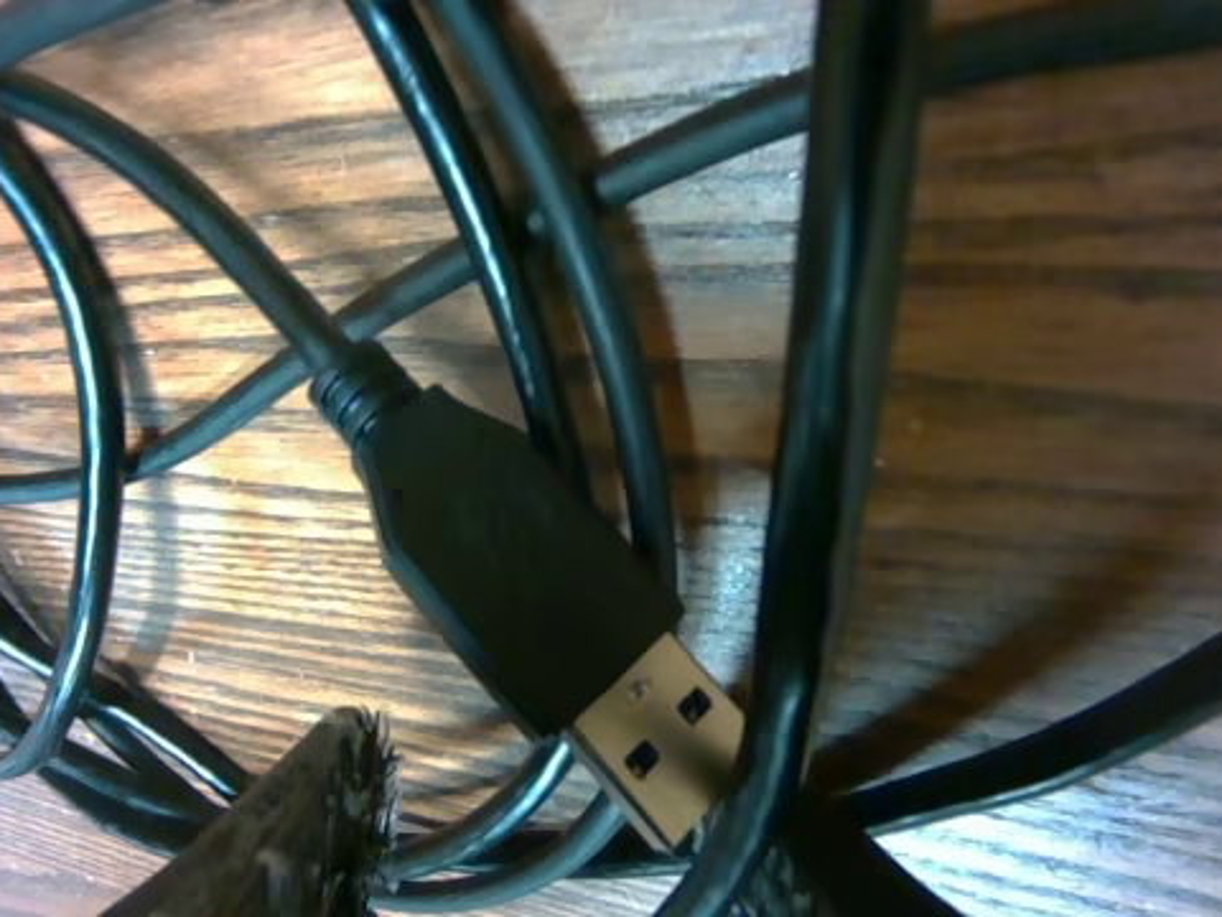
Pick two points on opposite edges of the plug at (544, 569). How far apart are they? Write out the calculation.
Physical span ~ 1.7 cm
Edges: (454, 649), (603, 517)
Apparent span = sqrt((603 - 454)**2 + (649 - 517)**2) = 199 px
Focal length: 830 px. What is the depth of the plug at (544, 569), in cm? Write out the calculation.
Depth = focal length * physical span / apparent span = 830 * 1.7 / 199 = 7.1 cm
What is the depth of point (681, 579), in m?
0.087
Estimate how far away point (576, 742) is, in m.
0.075
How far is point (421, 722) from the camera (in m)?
0.115
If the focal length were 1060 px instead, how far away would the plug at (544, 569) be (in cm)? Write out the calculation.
Depth = focal length * physical span / apparent span = 1060 * 1.7 / 199 = 9.1 cm
